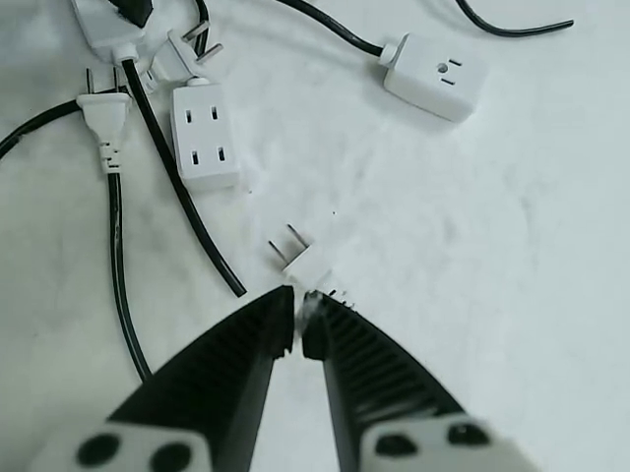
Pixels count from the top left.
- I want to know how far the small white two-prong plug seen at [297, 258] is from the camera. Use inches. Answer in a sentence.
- The camera is separated from the small white two-prong plug seen at [297, 258] by 8 in.
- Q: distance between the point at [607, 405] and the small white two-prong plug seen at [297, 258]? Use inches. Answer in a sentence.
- The segment joining the point at [607, 405] and the small white two-prong plug seen at [297, 258] has a length of 7 in.
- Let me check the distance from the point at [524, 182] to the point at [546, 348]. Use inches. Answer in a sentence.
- The point at [524, 182] and the point at [546, 348] sit about 3 in from each other.
